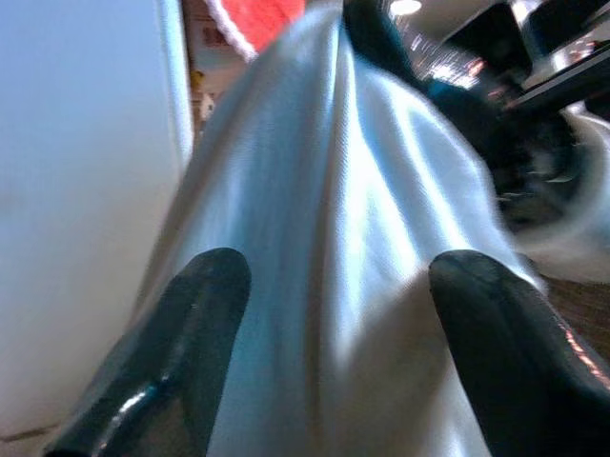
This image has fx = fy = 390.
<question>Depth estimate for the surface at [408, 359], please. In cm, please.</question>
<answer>9.0 cm.</answer>
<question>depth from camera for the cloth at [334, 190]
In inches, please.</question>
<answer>4.0 in.</answer>
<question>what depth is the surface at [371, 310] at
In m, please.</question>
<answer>0.094 m.</answer>
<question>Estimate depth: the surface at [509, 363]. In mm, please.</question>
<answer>65 mm.</answer>
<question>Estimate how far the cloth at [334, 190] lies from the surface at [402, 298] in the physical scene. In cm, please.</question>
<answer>3.2 cm.</answer>
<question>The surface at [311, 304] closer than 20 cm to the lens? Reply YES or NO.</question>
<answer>YES.</answer>
